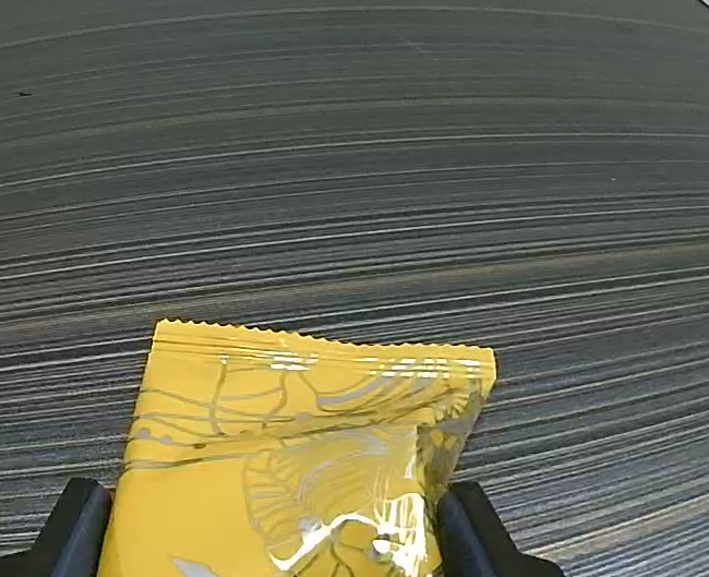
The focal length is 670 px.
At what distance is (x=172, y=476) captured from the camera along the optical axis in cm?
10.7

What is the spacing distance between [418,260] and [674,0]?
299 mm

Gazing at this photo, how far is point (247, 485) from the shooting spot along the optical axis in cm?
10.5

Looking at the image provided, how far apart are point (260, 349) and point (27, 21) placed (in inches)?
8.54

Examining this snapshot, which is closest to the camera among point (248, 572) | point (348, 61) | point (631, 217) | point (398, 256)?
point (248, 572)

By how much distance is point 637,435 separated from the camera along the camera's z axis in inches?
5.71

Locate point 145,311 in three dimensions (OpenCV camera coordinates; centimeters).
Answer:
(-4.9, 0.5, 15.4)

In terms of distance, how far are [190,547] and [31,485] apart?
4.5cm

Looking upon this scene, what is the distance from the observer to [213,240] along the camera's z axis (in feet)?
0.564

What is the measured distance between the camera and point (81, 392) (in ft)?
0.450

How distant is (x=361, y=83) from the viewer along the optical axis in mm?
233

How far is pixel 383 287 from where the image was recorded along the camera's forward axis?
167 mm

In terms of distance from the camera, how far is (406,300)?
0.165 m

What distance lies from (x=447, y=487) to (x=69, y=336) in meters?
0.093

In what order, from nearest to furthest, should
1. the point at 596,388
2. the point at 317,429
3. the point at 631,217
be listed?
the point at 317,429, the point at 596,388, the point at 631,217

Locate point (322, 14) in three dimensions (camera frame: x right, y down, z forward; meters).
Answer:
(-0.011, -0.116, 0.271)

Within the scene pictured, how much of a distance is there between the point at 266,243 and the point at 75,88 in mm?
106

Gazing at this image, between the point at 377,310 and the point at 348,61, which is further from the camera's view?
the point at 348,61

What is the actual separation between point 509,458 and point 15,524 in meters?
0.102

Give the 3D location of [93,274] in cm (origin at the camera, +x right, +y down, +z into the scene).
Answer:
(-6.5, -0.4, 16.0)

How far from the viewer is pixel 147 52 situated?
0.238 meters

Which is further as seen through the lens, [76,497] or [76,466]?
[76,466]

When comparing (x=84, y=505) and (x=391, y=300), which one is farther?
(x=391, y=300)
